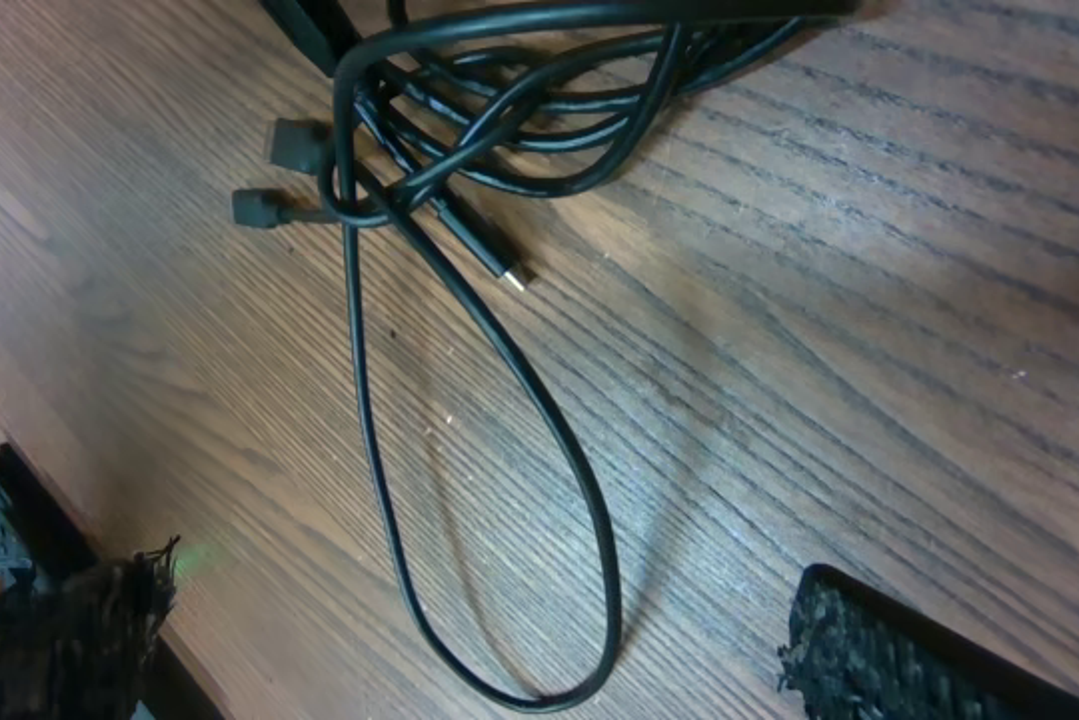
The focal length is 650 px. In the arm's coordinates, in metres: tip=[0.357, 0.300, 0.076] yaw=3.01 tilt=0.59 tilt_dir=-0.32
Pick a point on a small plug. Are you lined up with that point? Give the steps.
Small plug: at (296, 141)
Going straight down, the gripper lands at: (664, 410)
Gap right in the picture ~ -0.119 m
Gap up in the picture ~ 0.063 m
Picture right, in the arm's axes = (cos(yaw), sin(yaw)) = (cos(3.01), sin(3.01)) = (-0.991, 0.131)
Picture up, in the arm's axes = (-sin(yaw), cos(yaw)) = (-0.131, -0.991)
Move = gap right * picture right + gap up * picture up = -0.119 * (-0.991, 0.131) + 0.063 * (-0.131, -0.991) = (0.110, -0.078) m
Target = tip + move = (0.357, 0.300) + (0.110, -0.078) = (0.467, 0.222) m
Length of the move = sqrt(0.110**2 + (-0.078)**2) = 0.135 m
Lined up (within 0.02 m)? 0.135 >= 0.02, so no
